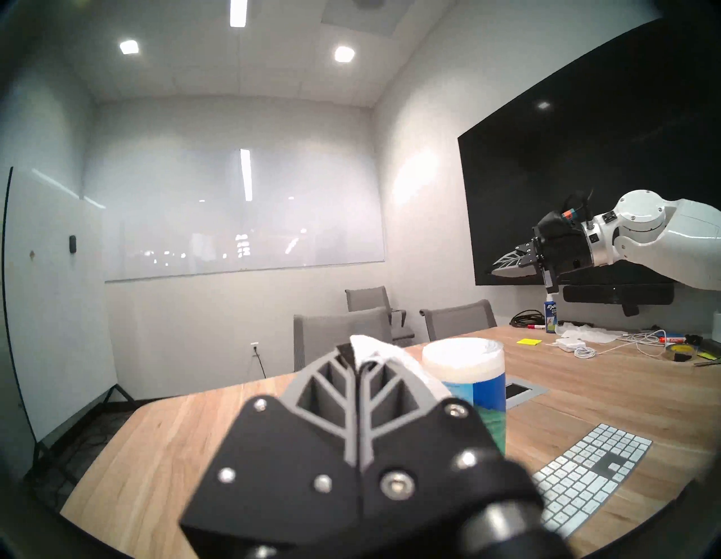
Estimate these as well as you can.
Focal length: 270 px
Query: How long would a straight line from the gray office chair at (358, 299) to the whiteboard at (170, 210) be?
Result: 203.1 cm
